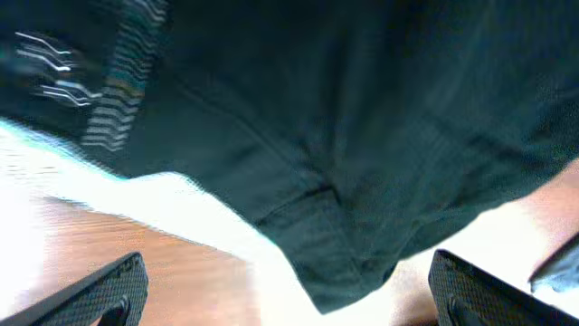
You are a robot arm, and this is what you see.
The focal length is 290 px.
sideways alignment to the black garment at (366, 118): 0.038m to the right
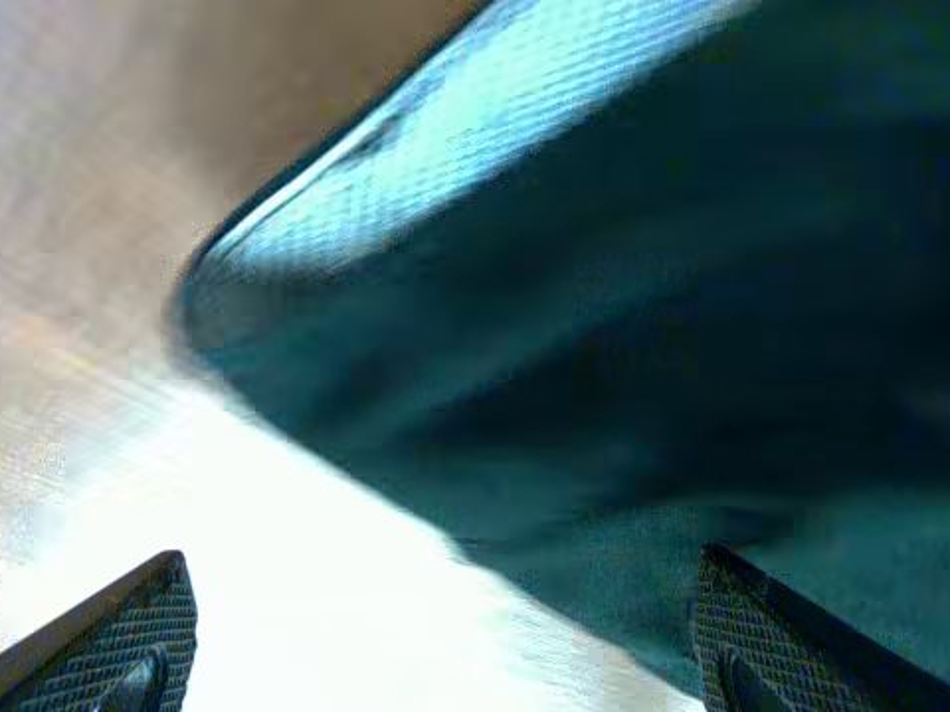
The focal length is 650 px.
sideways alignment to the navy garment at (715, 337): 0.045m to the right
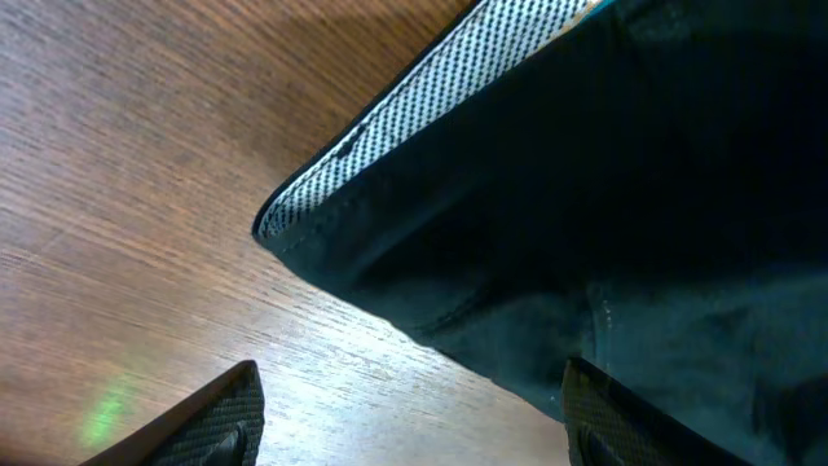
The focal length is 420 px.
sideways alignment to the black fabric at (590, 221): 0.054m to the right
